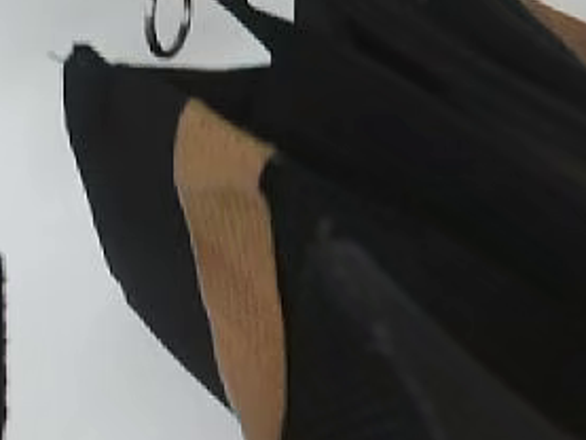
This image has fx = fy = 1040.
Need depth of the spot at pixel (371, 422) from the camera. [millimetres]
Approx. 94 millimetres

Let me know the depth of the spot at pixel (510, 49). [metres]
Approx. 0.277 metres

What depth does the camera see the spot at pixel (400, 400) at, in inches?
Approx. 3.5 inches

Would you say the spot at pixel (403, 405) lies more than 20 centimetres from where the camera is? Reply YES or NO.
NO

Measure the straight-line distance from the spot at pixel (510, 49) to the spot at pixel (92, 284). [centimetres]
Approx. 23.6 centimetres

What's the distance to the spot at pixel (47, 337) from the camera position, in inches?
Approx. 17.5 inches

